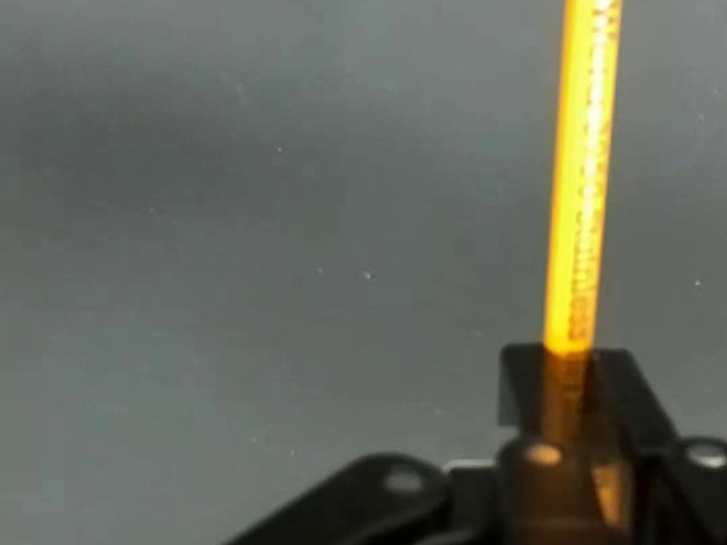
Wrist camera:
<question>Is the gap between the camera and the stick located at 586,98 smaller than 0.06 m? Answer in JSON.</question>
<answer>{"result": false}</answer>
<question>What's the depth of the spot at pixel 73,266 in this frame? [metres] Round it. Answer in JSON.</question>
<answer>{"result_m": 0.30}</answer>
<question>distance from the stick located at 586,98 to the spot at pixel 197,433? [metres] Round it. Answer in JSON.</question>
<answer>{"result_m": 0.23}</answer>
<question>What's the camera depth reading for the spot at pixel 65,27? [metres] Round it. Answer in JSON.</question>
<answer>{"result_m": 0.27}</answer>
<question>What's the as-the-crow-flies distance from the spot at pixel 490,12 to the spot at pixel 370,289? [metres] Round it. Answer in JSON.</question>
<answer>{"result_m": 0.09}</answer>
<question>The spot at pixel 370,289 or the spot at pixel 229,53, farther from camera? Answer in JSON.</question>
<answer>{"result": "spot at pixel 370,289"}</answer>
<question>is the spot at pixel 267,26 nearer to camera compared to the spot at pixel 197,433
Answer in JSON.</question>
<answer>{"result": true}</answer>
